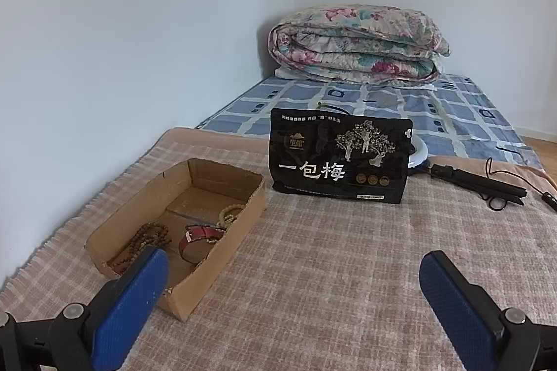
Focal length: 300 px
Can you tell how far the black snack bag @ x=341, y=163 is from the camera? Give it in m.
I'd say 0.505 m.
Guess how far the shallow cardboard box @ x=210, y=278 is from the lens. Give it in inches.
14.1 in.
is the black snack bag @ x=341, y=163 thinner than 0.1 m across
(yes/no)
No
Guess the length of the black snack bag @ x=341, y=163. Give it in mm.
It's about 241 mm long.
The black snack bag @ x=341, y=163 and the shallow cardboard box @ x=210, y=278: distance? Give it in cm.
Straight line: 28.0 cm.
